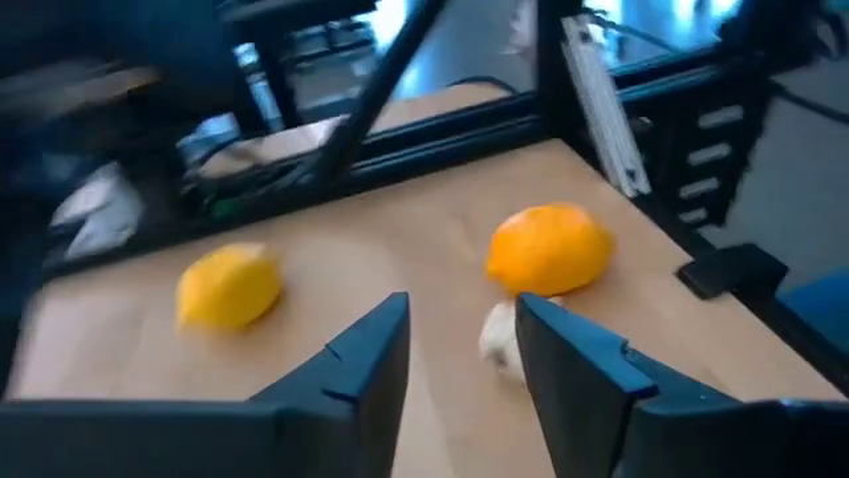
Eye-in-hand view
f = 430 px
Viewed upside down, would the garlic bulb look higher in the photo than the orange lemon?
yes
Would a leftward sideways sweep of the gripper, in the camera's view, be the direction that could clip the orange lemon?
no
